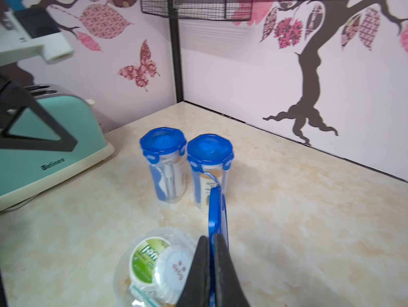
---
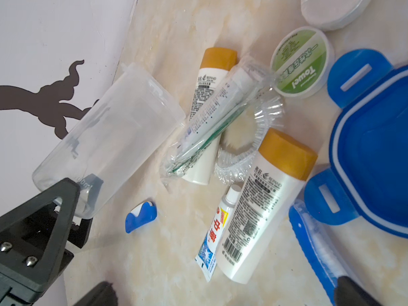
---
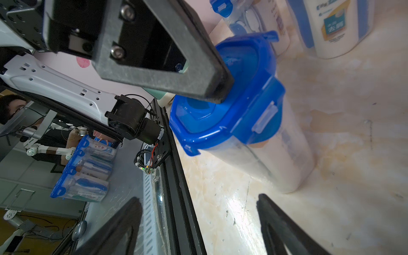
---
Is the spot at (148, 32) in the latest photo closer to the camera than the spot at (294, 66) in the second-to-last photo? Yes
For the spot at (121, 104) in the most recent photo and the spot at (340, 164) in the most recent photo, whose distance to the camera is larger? spot at (121, 104) in the most recent photo
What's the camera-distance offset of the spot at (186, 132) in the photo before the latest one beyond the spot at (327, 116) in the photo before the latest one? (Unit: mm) 47
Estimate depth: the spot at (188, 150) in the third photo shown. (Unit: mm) 96
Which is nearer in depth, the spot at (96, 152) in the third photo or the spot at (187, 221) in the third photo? spot at (187, 221) in the third photo
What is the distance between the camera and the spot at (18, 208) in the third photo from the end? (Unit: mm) 404
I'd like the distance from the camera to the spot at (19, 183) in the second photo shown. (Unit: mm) 611
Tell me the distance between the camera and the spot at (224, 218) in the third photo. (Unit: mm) 200
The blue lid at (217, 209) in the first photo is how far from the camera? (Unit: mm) 105
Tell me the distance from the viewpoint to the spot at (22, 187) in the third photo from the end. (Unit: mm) 399
